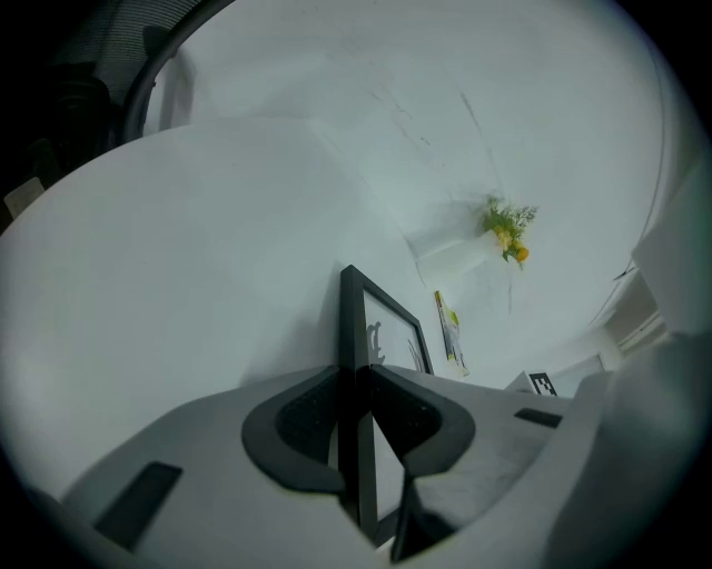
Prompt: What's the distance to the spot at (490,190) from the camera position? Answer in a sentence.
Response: Along the camera's viewing axis, the spot at (490,190) is 34.6 cm out.

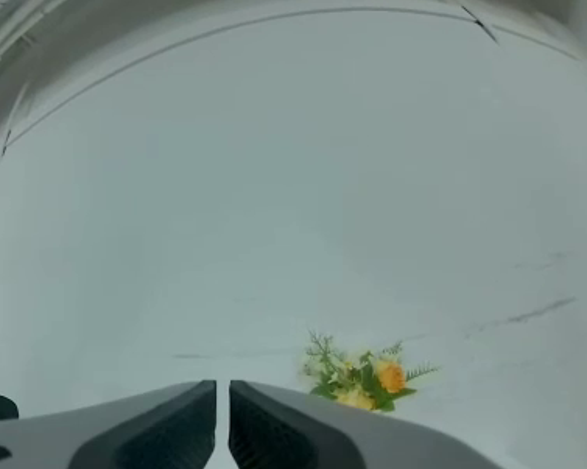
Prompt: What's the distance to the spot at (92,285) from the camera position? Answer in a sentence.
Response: Along the camera's viewing axis, the spot at (92,285) is 46.3 cm out.

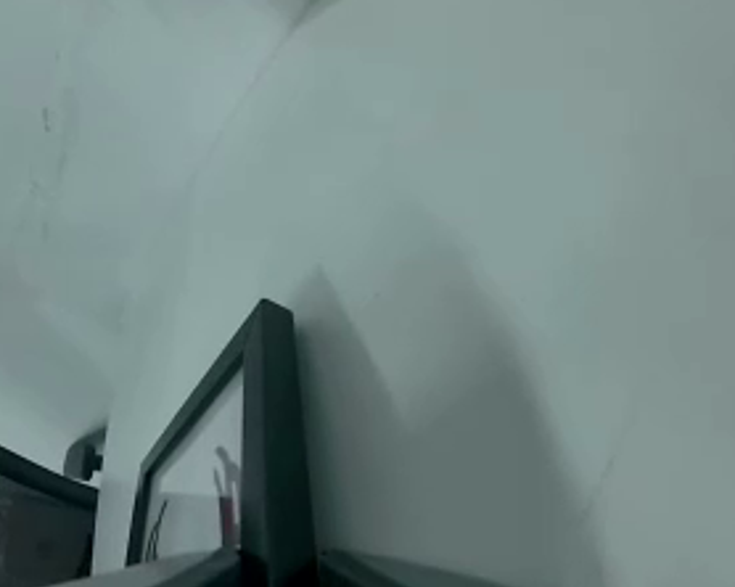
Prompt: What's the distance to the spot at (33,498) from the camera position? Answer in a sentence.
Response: Along the camera's viewing axis, the spot at (33,498) is 39.7 cm out.

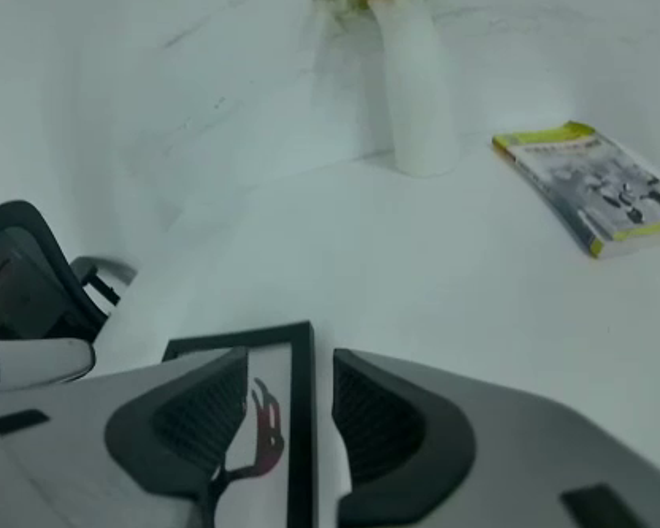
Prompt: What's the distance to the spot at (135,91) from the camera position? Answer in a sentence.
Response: Along the camera's viewing axis, the spot at (135,91) is 28.7 cm out.

